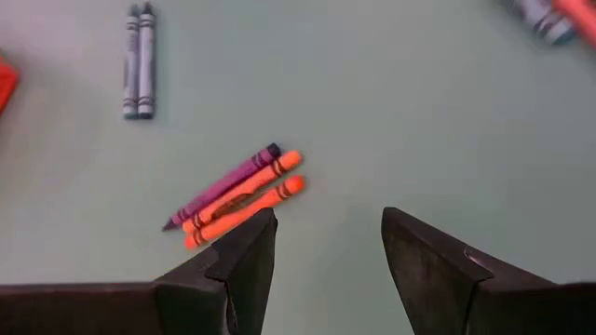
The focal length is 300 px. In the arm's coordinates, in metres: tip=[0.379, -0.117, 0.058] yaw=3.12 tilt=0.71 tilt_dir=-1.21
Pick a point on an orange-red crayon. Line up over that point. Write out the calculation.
Orange-red crayon: pixel (292, 185)
Where the gripper would land: (351, 236)
Offset right in the picture: about -0.029 m
Offset up in the picture: about 0.027 m
Picture right, in the arm's axes = (cos(yaw), sin(yaw)) = (cos(3.12), sin(3.12)) = (-1.000, 0.022)
Picture up, in the arm's axes = (-sin(yaw), cos(yaw)) = (-0.022, -1.000)
Move = offset right * picture right + offset up * picture up = -0.029 * (-1.000, 0.022) + 0.027 * (-0.022, -1.000) = (0.028, -0.028) m
New position = tip + move = (0.379, -0.117) + (0.028, -0.028) = (0.407, -0.145) m
Length of the move = sqrt(0.028^2 + (-0.028)^2) = 0.040 m
Lined up before the move (within 0.02 m)? 0.040 >= 0.02, so no
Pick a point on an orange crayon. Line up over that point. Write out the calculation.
Orange crayon: pixel (220, 207)
Where the gripper would land: (351, 236)
Offset right in the picture: about -0.074 m
Offset up in the picture: about 0.018 m
Picture right, in the arm's axes = (cos(yaw), sin(yaw)) = (cos(3.12), sin(3.12)) = (-1.000, 0.022)
Picture up, in the arm's axes = (-sin(yaw), cos(yaw)) = (-0.022, -1.000)
Move = offset right * picture right + offset up * picture up = -0.074 * (-1.000, 0.022) + 0.018 * (-0.022, -1.000) = (0.074, -0.020) m
New position = tip + move = (0.379, -0.117) + (0.074, -0.020) = (0.453, -0.137) m
Length of the move = sqrt(0.074^2 + (-0.020)^2) = 0.077 m
Lined up before the move (within 0.02 m)? 0.077 >= 0.02, so no
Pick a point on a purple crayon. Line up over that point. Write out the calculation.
Purple crayon: pixel (264, 157)
Where the gripper would land: (351, 236)
Offset right in the picture: about -0.045 m
Offset up in the picture: about 0.044 m
Picture right, in the arm's axes = (cos(yaw), sin(yaw)) = (cos(3.12), sin(3.12)) = (-1.000, 0.022)
Picture up, in the arm's axes = (-sin(yaw), cos(yaw)) = (-0.022, -1.000)
Move = offset right * picture right + offset up * picture up = -0.045 * (-1.000, 0.022) + 0.044 * (-0.022, -1.000) = (0.044, -0.045) m
New position = tip + move = (0.379, -0.117) + (0.044, -0.045) = (0.423, -0.162) m
Length of the move = sqrt(0.044^2 + (-0.045)^2) = 0.063 m
Lined up before the move (within 0.02 m)? 0.063 >= 0.02, so no
